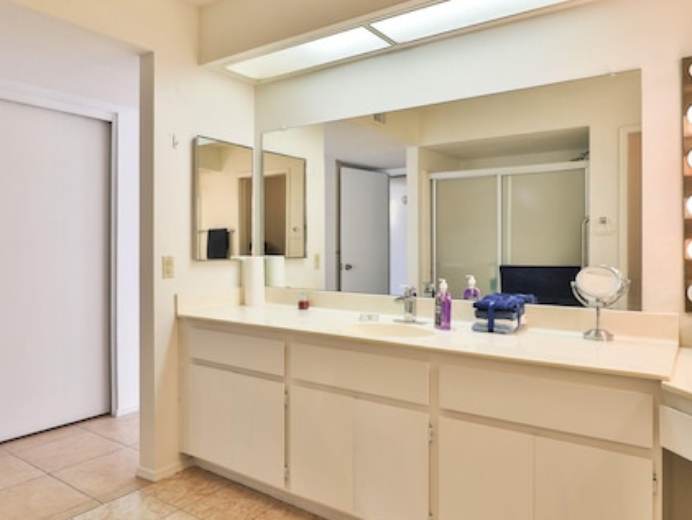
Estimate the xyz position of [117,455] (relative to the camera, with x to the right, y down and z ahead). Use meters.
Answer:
(-1.36, 1.16, 3.04)

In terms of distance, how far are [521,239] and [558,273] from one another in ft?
0.70

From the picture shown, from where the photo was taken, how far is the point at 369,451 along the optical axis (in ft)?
6.72

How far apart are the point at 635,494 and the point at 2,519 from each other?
2577mm

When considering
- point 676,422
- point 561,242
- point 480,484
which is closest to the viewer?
point 676,422

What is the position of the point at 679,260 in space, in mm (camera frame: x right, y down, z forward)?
(1265, 1, 1930)

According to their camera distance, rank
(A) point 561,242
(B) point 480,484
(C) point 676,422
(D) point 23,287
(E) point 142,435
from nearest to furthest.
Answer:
(C) point 676,422 < (B) point 480,484 < (A) point 561,242 < (E) point 142,435 < (D) point 23,287

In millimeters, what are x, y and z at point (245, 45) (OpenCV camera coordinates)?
(-519, -1111, 2584)

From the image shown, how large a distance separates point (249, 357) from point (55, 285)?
1839mm

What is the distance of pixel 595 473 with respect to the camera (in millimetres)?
1602

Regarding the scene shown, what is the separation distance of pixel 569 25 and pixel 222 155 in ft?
6.25

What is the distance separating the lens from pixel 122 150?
3.73 m

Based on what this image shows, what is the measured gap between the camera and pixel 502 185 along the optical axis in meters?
2.29

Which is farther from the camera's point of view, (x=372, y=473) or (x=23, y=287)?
(x=23, y=287)

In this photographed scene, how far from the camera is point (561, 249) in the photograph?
7.19ft

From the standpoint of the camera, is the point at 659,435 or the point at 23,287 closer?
the point at 659,435

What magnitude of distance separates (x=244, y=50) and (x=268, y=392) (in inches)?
67.8

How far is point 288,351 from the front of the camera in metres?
2.29

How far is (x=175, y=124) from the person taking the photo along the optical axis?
2700 mm

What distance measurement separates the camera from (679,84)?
1897 millimetres

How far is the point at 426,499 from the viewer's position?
75.2 inches

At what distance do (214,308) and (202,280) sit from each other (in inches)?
6.8

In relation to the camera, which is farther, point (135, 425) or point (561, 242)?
point (135, 425)
